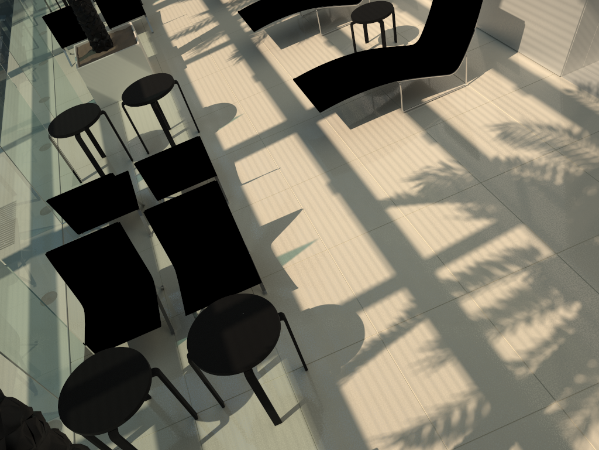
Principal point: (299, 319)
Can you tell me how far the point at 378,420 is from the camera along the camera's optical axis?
3.74 metres

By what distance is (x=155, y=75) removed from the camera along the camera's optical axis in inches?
253

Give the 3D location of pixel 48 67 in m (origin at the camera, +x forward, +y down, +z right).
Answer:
(7.54, -3.73, -3.71)

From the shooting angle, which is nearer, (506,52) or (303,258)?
(303,258)

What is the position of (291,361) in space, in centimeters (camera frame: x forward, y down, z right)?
(424, 34, -7)

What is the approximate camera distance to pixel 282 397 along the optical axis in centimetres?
405

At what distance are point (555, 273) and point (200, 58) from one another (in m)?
6.73

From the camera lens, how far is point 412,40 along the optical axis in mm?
6985

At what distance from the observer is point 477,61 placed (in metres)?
6.29

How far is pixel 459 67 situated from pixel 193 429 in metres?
5.38

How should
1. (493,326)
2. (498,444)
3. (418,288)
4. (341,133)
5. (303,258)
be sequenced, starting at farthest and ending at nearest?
(341,133), (303,258), (418,288), (493,326), (498,444)

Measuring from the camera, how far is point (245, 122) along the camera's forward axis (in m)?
6.72

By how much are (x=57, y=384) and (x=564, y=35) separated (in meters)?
6.18

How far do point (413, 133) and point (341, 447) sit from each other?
3.76 m

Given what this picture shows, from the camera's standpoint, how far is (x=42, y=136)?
550 cm

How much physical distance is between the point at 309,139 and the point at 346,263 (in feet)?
7.08

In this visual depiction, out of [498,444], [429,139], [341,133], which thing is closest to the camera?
[498,444]

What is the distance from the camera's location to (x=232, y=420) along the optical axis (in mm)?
4030

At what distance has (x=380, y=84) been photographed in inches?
222

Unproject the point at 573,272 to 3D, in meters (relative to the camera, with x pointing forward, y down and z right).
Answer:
(4.11, -0.39, 2.21)

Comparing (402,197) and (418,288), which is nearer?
(418,288)

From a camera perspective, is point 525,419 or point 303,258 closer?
point 525,419

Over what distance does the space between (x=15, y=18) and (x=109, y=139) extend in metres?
1.96
